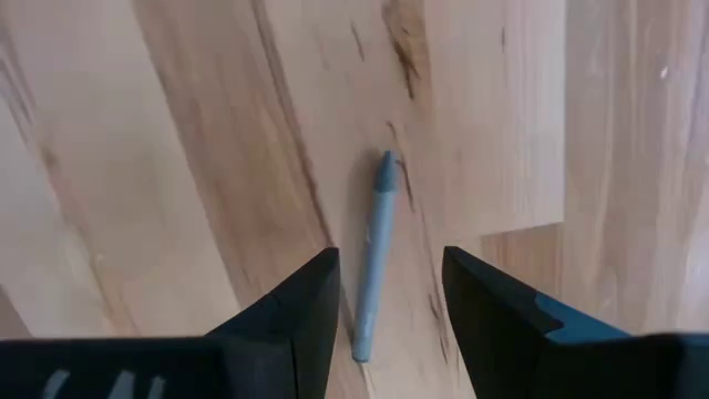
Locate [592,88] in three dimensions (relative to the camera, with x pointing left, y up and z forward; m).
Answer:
(-0.076, 0.037, 0.117)

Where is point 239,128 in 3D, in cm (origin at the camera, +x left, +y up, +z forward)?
(4.0, 2.4, 11.8)

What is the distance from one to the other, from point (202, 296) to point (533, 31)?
149 mm

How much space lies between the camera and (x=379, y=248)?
133 millimetres

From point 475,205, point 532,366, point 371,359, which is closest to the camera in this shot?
point 532,366

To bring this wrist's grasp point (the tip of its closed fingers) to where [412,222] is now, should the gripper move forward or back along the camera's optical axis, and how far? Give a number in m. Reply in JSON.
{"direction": "forward", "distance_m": 0.022}

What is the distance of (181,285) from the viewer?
137mm

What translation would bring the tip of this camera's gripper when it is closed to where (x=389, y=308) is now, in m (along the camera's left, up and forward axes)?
(-0.001, -0.025, 0.035)

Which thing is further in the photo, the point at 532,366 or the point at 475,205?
the point at 475,205

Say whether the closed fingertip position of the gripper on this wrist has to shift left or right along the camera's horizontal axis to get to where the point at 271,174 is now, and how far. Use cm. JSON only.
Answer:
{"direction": "left", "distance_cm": 4.1}

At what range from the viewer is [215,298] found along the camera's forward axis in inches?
5.50

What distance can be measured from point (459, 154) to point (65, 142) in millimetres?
131

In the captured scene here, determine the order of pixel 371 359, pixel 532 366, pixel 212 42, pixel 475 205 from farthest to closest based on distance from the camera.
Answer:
pixel 371 359 → pixel 475 205 → pixel 212 42 → pixel 532 366

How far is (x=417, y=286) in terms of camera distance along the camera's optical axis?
141mm

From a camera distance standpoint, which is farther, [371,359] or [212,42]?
[371,359]

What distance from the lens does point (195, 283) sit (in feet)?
0.450

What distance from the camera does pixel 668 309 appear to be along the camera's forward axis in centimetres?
14.9

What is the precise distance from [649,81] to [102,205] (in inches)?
7.50

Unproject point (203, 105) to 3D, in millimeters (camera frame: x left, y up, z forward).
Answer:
(51, 31, 115)

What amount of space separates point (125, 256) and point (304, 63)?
0.096 m

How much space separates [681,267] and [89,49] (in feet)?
0.741

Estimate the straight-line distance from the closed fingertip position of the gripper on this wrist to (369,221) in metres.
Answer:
0.025

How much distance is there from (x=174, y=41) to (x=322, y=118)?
50 mm

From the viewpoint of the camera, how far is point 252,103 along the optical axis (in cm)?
11.5

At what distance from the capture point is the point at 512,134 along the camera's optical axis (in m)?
0.121

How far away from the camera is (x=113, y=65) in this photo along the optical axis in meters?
0.110
